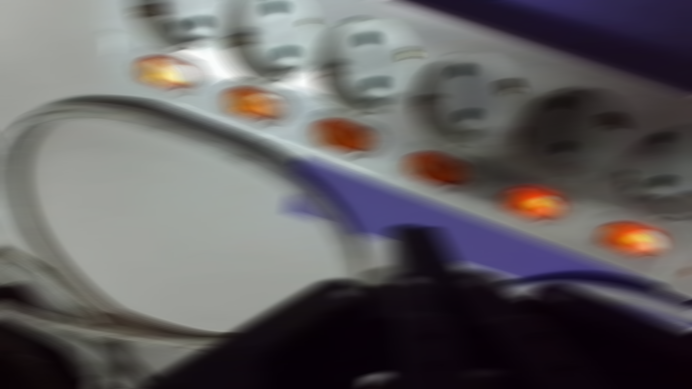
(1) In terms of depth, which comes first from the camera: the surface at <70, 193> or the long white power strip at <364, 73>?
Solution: long white power strip at <364, 73>
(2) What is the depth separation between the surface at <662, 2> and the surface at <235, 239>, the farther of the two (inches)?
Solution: 3.2
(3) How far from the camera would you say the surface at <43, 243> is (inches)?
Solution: 12.7
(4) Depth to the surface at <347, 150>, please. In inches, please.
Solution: 8.7
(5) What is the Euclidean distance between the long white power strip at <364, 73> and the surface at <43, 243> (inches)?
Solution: 9.5
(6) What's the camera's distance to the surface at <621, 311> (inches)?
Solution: 4.7
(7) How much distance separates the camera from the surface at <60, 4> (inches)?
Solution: 10.1
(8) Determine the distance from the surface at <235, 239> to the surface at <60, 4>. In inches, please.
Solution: 6.0
